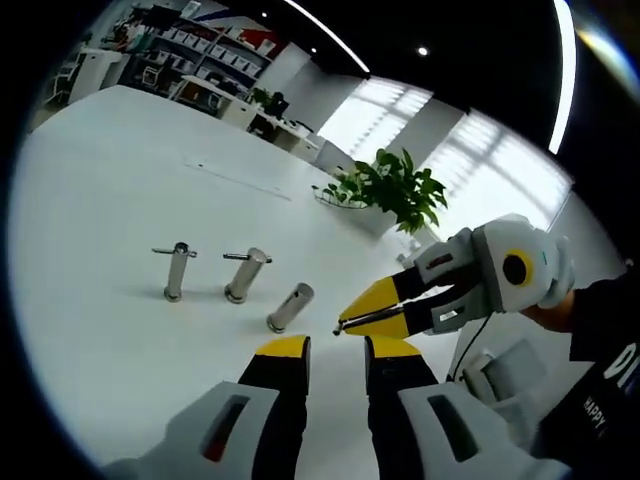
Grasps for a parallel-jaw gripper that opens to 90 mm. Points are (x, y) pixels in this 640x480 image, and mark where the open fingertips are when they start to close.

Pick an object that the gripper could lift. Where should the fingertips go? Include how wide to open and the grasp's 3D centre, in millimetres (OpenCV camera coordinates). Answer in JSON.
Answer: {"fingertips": [[233, 262], [250, 289]], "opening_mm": 35, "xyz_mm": [-91, 32, 194]}

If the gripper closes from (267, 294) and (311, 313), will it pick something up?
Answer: Yes

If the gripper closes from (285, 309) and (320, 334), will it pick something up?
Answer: No

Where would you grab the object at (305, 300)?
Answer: [[275, 294], [305, 321]]

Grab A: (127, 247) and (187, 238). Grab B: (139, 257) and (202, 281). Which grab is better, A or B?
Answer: B

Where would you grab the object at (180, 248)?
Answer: [[138, 279], [201, 261]]

